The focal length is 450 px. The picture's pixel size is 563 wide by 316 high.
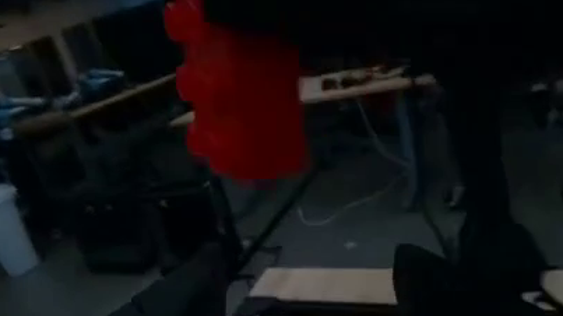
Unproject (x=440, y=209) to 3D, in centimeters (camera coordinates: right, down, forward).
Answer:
(93.4, 30.1, 263.6)

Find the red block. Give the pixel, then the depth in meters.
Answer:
(235, 73), 0.114 meters

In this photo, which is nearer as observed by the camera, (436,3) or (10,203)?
(436,3)

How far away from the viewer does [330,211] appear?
2.976 meters

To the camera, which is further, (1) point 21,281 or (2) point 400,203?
(1) point 21,281

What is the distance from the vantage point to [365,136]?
3.729 metres

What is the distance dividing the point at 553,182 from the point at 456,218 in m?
0.638

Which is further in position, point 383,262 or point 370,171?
point 370,171

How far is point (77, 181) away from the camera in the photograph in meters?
3.454

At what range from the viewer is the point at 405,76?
8.685 feet

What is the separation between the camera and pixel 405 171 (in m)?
3.214

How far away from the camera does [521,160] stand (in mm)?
2954

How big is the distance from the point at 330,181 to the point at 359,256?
3.704 ft

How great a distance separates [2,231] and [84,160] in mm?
752

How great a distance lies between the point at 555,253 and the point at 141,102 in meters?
3.002

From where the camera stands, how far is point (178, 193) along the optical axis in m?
2.472

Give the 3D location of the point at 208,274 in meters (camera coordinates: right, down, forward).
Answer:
(-0.014, 0.022, 0.084)

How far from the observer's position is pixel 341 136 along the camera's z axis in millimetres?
3808
